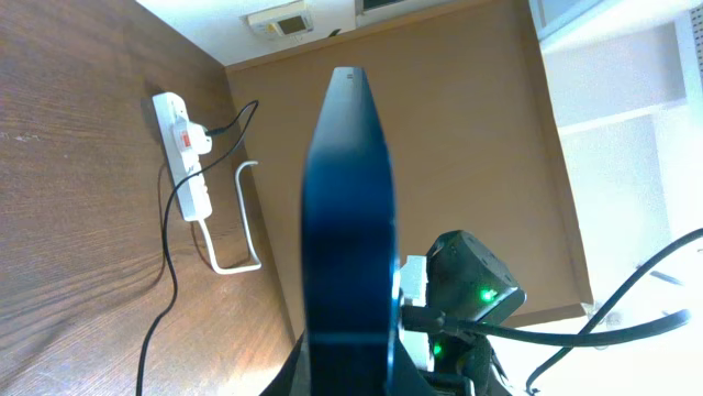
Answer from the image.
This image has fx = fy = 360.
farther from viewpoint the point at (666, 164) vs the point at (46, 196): The point at (666, 164)
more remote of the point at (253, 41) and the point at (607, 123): The point at (607, 123)
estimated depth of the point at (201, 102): 0.74 meters
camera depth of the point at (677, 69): 1.96 meters
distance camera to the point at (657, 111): 2.12 meters
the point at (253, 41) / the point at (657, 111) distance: 2.44 meters
